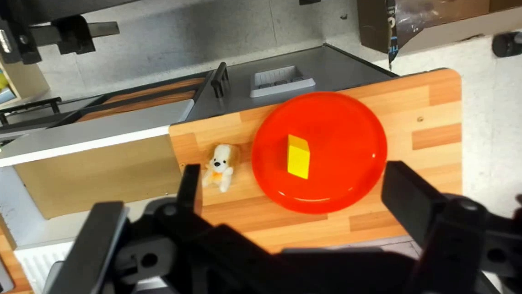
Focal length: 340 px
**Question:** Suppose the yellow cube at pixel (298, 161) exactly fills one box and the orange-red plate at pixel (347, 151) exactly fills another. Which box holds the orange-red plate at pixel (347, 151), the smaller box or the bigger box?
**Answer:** the bigger box

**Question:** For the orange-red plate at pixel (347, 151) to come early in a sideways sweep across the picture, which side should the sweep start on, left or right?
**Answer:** right

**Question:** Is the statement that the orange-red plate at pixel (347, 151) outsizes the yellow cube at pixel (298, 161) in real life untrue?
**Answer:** no

